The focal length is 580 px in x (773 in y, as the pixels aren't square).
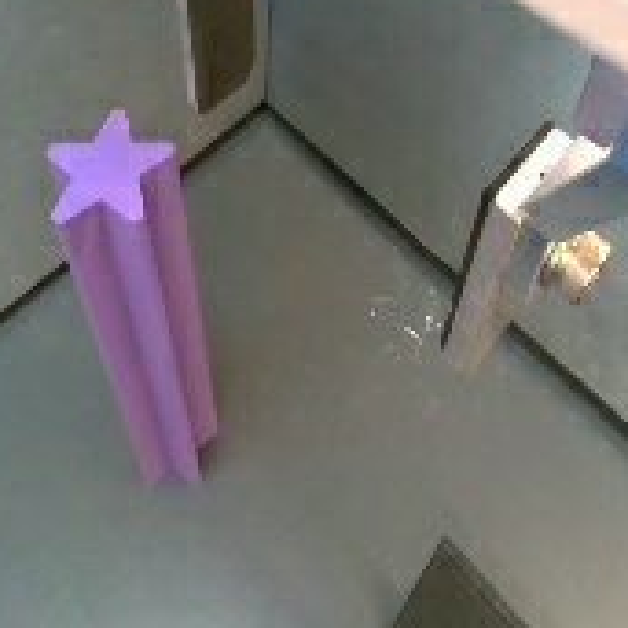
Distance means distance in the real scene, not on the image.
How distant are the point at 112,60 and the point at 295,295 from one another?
164mm

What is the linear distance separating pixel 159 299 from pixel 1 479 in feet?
0.508

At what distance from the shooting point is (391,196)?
1.249ft

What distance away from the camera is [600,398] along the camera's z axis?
0.323m

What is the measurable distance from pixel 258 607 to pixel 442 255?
0.630 feet

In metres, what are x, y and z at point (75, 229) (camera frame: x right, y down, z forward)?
(-0.076, -0.020, 0.181)

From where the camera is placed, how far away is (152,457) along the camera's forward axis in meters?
0.282

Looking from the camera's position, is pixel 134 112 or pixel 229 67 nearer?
pixel 229 67

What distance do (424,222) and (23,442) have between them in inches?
10.03

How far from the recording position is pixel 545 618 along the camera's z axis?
0.274m

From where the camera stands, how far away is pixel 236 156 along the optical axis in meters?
0.412

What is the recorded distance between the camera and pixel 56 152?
190mm

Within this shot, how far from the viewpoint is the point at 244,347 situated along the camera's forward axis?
337 millimetres

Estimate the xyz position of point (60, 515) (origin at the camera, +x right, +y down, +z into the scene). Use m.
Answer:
(-0.129, 0.077, 0.287)

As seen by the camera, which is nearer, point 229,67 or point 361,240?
point 229,67

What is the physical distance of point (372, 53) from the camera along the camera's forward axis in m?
0.384

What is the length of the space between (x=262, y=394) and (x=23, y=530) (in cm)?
13.2

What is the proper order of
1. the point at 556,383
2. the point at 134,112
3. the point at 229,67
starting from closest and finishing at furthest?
1. the point at 229,67
2. the point at 556,383
3. the point at 134,112

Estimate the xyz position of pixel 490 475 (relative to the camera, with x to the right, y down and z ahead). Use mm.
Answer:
(93, 64, 306)

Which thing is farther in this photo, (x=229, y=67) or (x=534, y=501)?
(x=534, y=501)

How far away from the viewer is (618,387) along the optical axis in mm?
315

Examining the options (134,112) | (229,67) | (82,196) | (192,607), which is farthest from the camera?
(134,112)

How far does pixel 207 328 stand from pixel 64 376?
84mm
